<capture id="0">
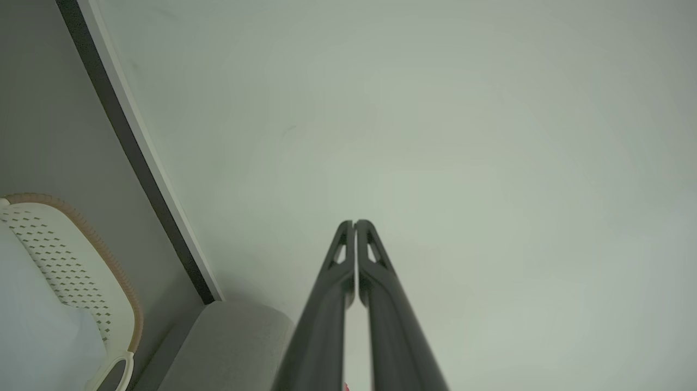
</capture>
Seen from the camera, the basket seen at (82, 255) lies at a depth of 364mm.
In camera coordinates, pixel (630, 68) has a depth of 449mm.
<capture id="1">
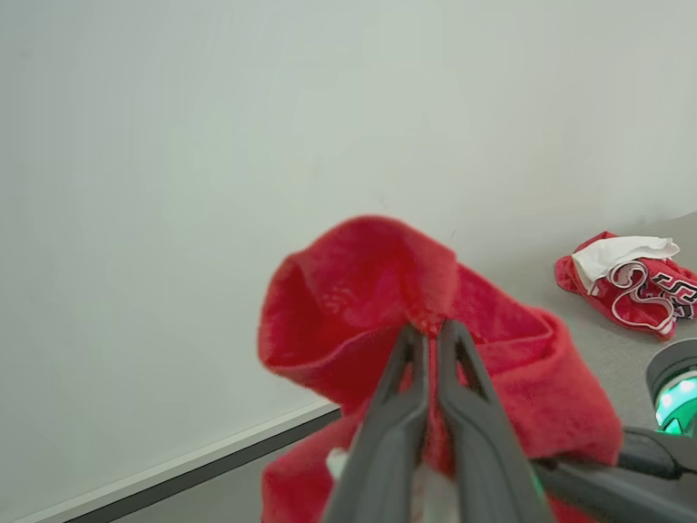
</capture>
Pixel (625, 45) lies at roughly 819mm from the camera.
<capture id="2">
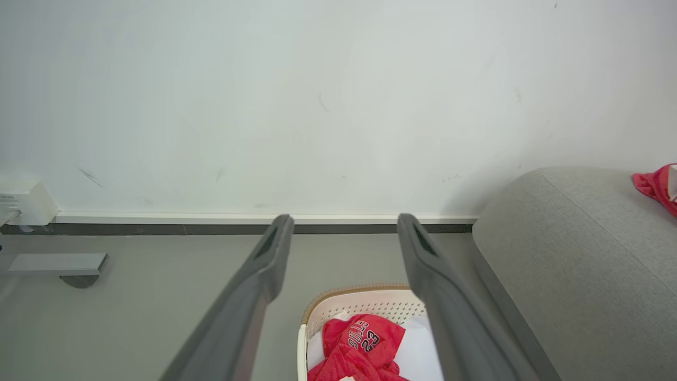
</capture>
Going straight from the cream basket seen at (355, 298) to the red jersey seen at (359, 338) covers 67mm.
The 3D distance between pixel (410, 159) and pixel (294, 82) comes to 325mm.
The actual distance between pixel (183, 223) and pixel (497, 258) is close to 757mm.
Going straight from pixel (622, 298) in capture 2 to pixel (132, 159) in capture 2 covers 900mm.
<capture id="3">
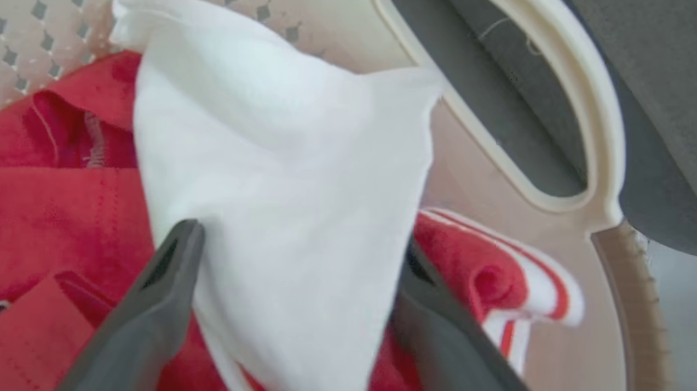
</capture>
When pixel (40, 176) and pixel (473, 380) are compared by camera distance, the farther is pixel (40, 176).
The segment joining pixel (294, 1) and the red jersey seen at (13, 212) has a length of 115mm.
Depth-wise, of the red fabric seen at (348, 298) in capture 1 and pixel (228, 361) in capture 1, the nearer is the red fabric seen at (348, 298) in capture 1.
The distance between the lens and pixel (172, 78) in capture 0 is 493mm.
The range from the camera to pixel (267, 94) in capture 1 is 554mm.
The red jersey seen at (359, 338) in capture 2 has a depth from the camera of 447mm.
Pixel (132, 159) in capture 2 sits 522mm from the camera.
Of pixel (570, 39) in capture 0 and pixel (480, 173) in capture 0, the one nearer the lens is pixel (570, 39) in capture 0.
